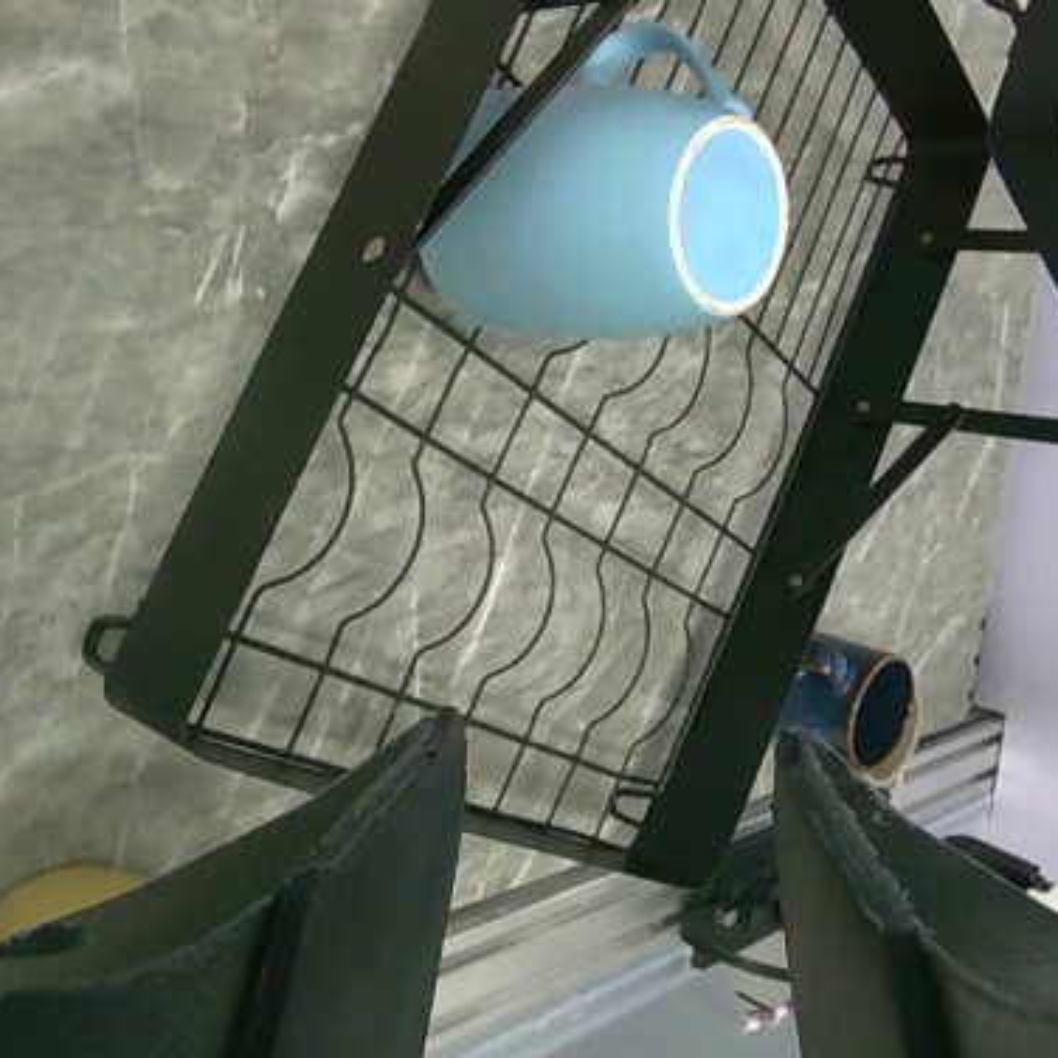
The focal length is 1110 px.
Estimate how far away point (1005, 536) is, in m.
0.87
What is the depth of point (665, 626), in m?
0.54
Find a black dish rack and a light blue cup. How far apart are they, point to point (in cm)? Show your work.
Black dish rack: at (426, 479), depth ≈ 42.1 cm
Light blue cup: at (626, 220), depth ≈ 32.0 cm
Gap across the image ≈ 10.2 cm
Depth gap = 42.1 − 32.0 = 10.1 cm
Total distance = √(gap across the image² + depth gap²) = √(10.2² + 10.1²) = 14.4 cm
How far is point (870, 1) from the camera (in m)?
0.50
